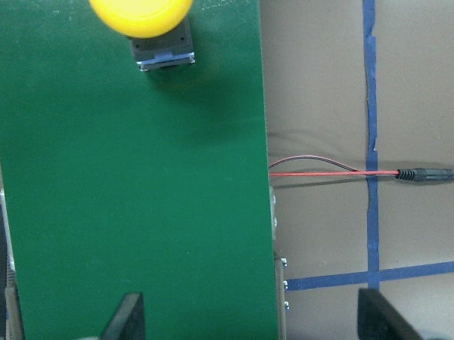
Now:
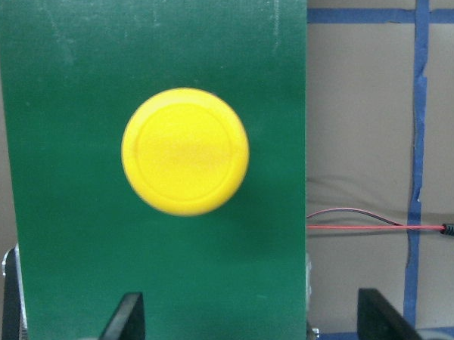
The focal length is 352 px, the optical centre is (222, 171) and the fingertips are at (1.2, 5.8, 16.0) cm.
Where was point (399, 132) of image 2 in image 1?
[353, 87]
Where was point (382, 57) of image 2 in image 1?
[334, 19]
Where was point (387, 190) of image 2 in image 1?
[345, 141]
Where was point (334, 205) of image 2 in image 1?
[297, 154]
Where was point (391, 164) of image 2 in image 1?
[348, 117]
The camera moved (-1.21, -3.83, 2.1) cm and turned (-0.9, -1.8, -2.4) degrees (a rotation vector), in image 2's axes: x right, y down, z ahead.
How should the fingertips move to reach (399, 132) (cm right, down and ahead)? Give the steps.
In image 1: (353, 87)
Lens distortion: small
Without the rotation = (353, 87) rotated by (0.9, 1.8, 2.4) degrees = (370, 86)
Parallax in y = 86 - 132 = -46 px
Pixels from centre = 86 - 171 = -85 px
Depth = (focal length * move down - pixels from centre * move ahead) / parallax = (352 * (-3.83) - (-85) * 2.1) / (-46) = (-1348.16 - (-178.5)) / (-46) = -1169.66 / (-46) = 25.4 cm
Right of the camera = (x - centre x) * depth / focal length = (399 - 222) * 25.4 / 352 = 12.8 cm
Down from the camera = (y - centre y) * depth / focal length = (132 - 171) * 25.4 / 352 = -2.8 cm
From the fingertips = (right, down, depth) - fingertips = (12.8, -2.8, 25.4) - (1.2, 5.8, 16.0) = (11.6, -8.6, 9.4) cm
Between the fingers? no
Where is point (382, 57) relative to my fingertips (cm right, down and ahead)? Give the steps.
In image 1: (334, 19)
Lens distortion: small
Without the rotation = (334, 19) rotated by (0.9, 1.8, 2.4) degrees = (354, 16)
Parallax in y = 16 - 57 = -41 px
Pixels from centre = 16 - 171 = -155 px
Depth = (focal length * move down - pixels from centre * move ahead) / parallax = (352 * (-3.83) - (-155) * 2.1) / (-41) = (-1348.16 - (-325.5)) / (-41) = -1022.66 / (-41) = 24.9 cm
Right of the camera = (x - centre x) * depth / focal length = (382 - 222) * 24.9 / 352 = 11.3 cm
Down from the camera = (y - centre y) * depth / focal length = (57 - 171) * 24.9 / 352 = -8.1 cm
From the fingertips = (right, down, depth) - fingertips = (11.3, -8.1, 24.9) - (1.2, 5.8, 16.0) = (10.1, -13.9, 8.9) cm
Between the fingers? no
